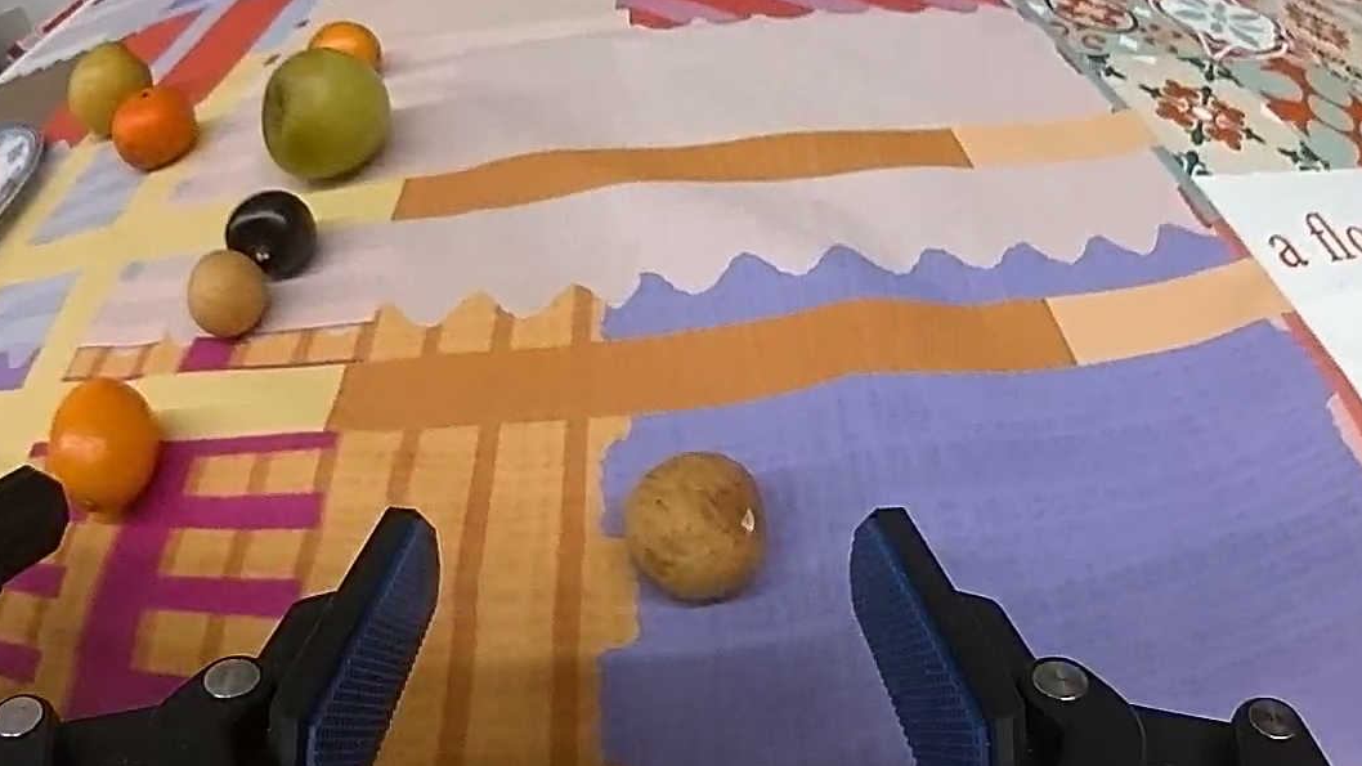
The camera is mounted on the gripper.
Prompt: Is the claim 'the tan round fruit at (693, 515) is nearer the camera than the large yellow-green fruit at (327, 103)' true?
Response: yes

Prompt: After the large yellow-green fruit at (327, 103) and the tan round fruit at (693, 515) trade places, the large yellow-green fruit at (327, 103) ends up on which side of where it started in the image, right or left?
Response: right

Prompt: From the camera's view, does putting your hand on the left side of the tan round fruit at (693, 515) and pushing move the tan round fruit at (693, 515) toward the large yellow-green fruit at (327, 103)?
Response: no

